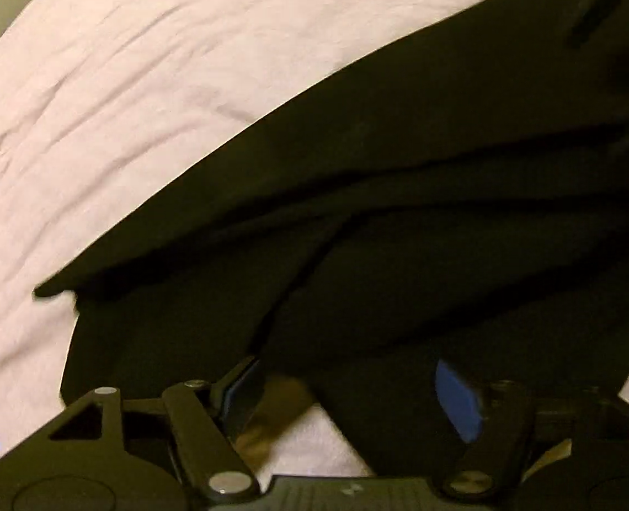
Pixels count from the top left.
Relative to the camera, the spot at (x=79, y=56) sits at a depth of 48.3 centimetres.
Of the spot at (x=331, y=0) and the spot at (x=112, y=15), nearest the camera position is the spot at (x=331, y=0).
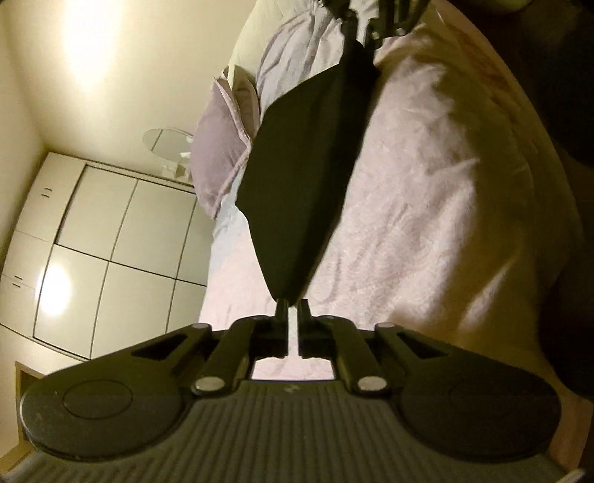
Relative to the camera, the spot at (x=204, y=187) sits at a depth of 130.9 centimetres.
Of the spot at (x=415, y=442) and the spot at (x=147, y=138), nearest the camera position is the spot at (x=415, y=442).
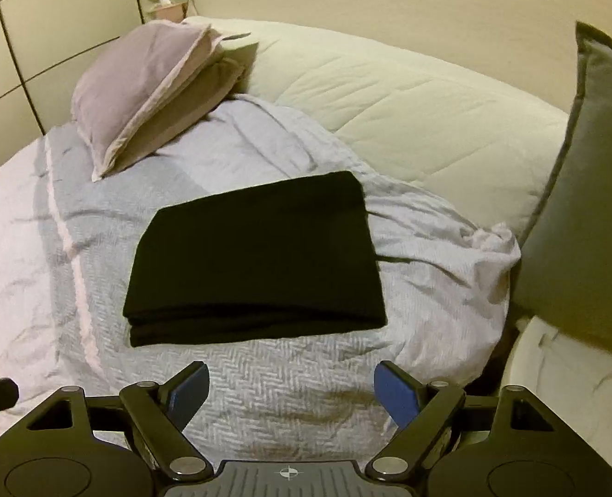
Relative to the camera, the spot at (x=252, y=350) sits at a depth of 39.7 centimetres.
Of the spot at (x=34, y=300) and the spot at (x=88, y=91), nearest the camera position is the spot at (x=34, y=300).
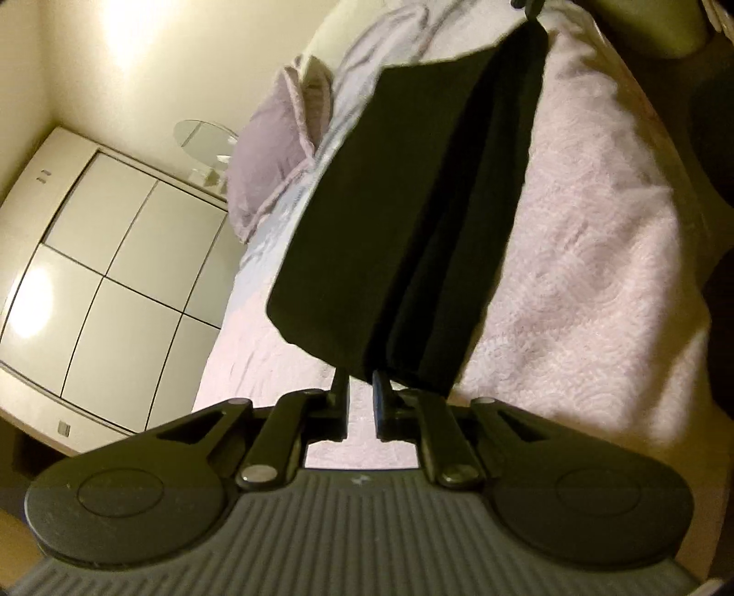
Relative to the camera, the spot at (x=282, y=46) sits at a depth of 105.5 centimetres.
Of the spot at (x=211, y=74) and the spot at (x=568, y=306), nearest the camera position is the spot at (x=568, y=306).
